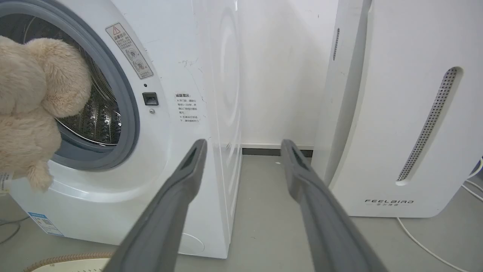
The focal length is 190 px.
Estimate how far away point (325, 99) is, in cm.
57.9
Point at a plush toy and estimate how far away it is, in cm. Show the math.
Location: (44, 69)
Edge pixels: (45, 38), (45, 190)
Apparent span = 190 - 38 = 152 px
Real span: about 22.2 cm
Depth = focal length * real span / apparent span = 190 * 22.2 / 152 = 27.8 cm
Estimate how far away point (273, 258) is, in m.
0.532
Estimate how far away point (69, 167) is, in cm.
42.0
